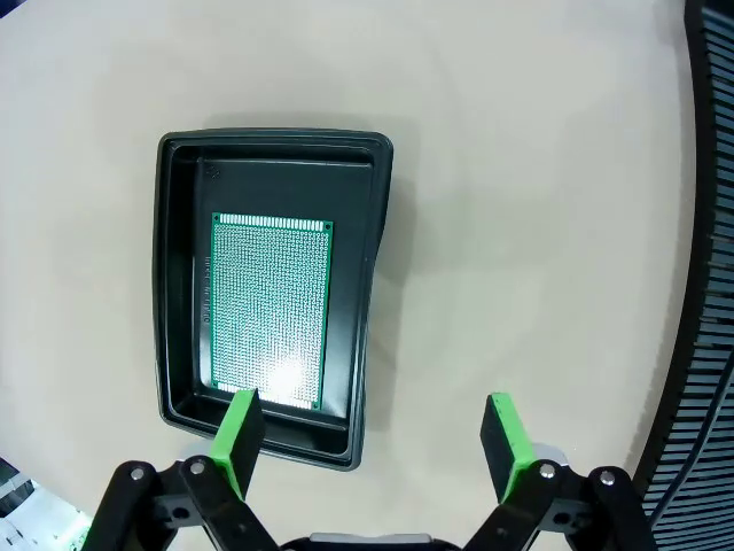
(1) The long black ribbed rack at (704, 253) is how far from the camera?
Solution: 7.0 inches
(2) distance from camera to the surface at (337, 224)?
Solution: 9.2 inches
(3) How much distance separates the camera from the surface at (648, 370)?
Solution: 8.3 inches
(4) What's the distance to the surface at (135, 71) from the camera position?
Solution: 9.5 inches
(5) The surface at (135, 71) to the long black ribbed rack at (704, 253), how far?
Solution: 15.6 inches
